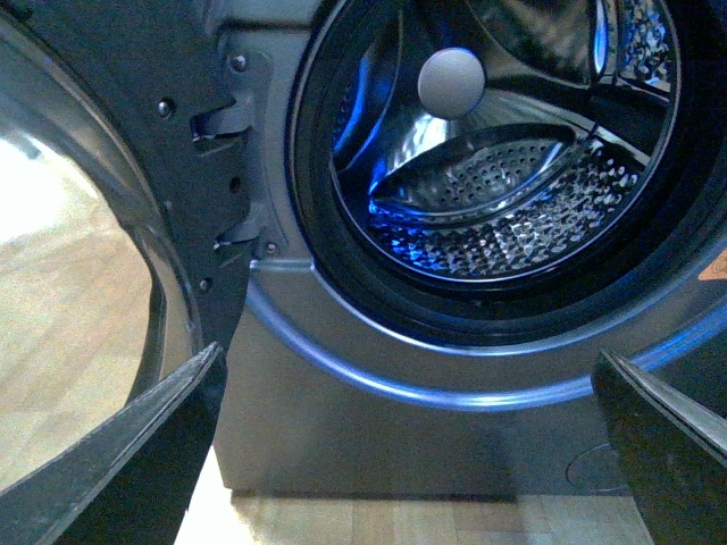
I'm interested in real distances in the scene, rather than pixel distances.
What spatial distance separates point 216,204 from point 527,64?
636 millimetres

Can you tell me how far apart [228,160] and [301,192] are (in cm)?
7.7

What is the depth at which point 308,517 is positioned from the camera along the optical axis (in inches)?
24.12

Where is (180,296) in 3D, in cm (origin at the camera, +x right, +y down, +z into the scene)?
(-9.2, 0.9, 22.8)

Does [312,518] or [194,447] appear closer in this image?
[194,447]

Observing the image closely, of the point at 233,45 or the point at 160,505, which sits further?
the point at 233,45

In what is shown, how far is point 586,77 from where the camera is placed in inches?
26.64

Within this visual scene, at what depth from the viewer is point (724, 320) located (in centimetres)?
43.8

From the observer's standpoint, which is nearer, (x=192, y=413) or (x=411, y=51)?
(x=192, y=413)

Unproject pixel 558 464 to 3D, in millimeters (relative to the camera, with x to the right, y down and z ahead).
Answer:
(247, 235, 570)

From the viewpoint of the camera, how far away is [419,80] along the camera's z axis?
746 mm

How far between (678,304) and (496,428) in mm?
236

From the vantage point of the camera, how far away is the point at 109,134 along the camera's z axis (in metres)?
0.22

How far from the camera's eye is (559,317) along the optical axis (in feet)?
1.53

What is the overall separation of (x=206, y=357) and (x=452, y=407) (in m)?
0.44

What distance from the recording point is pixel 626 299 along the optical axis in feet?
1.48

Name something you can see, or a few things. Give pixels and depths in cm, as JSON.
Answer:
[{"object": "floor", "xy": [398, 519], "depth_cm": 61.1}]

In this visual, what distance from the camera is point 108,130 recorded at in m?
0.22
